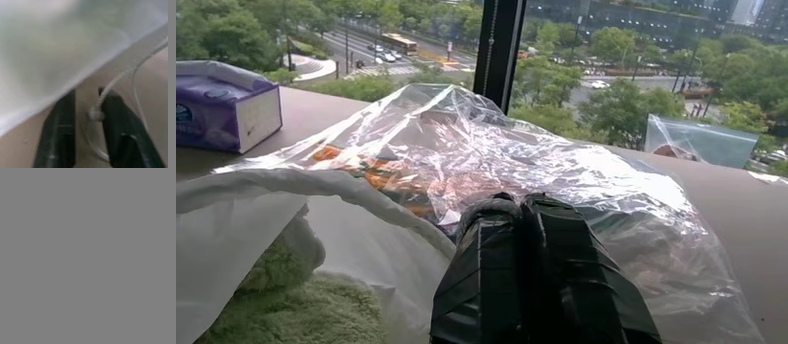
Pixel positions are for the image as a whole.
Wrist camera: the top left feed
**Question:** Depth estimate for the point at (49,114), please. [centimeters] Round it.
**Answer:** 7 centimeters

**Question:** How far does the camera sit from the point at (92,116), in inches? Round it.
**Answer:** 3 inches

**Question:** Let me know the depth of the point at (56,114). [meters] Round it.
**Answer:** 0.07 meters

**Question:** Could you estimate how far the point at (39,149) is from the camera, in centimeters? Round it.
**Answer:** 6 centimeters

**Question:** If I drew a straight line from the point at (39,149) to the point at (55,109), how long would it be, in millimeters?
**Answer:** 21 millimeters

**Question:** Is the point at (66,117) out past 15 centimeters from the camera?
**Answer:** No

